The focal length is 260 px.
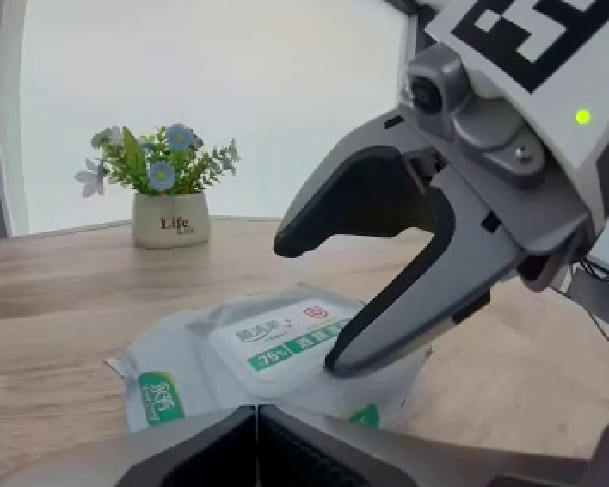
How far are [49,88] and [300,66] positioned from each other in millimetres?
819

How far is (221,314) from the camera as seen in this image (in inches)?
6.09

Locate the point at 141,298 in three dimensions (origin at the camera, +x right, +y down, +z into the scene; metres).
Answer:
(-0.158, 0.051, 0.217)

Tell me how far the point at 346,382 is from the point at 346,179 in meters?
0.11

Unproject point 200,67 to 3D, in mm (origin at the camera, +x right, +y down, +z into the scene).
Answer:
(-296, -561, 705)

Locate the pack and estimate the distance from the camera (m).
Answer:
(224, 365), 0.114 m

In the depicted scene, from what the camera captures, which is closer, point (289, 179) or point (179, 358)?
point (179, 358)

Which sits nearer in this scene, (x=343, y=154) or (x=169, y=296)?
(x=343, y=154)

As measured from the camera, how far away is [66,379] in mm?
109

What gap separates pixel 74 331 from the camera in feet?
0.49

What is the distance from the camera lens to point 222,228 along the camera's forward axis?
0.49m

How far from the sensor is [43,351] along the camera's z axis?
0.397ft

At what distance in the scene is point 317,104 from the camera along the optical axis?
98.8 centimetres

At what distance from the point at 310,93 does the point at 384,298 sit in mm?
1036

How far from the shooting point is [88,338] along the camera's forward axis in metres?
0.15

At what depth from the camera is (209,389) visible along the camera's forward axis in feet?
0.32

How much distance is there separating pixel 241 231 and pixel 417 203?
37.3 cm

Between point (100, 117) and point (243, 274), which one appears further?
point (100, 117)
